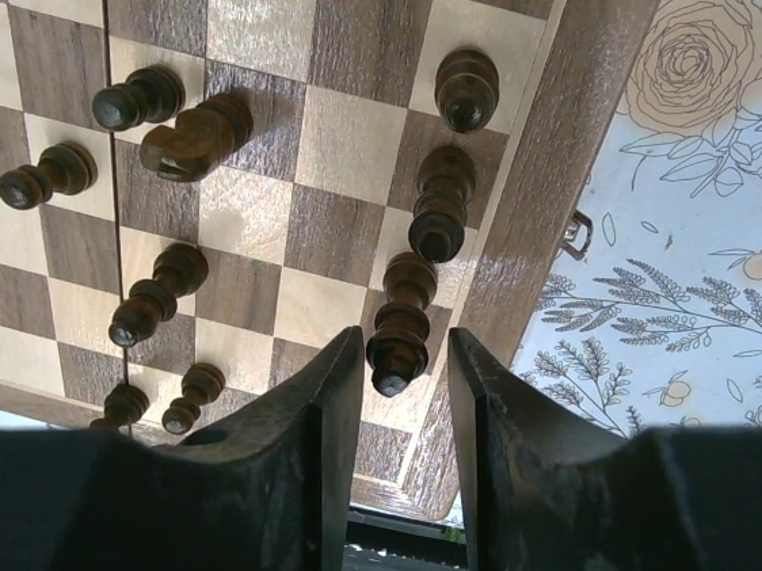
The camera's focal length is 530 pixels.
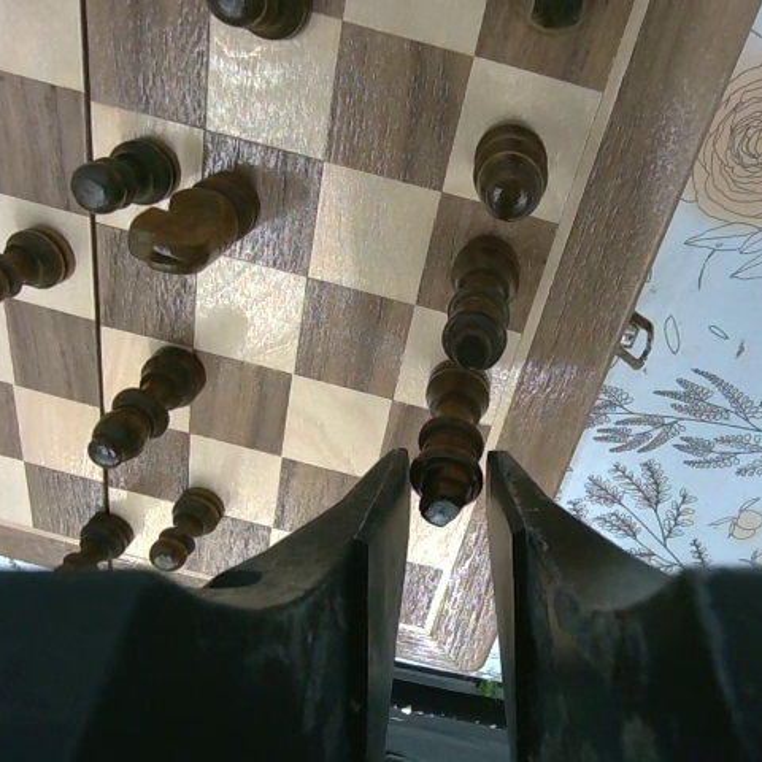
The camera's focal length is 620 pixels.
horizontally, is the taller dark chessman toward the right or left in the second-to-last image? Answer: Left
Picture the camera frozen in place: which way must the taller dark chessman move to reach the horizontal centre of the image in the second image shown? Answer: Right
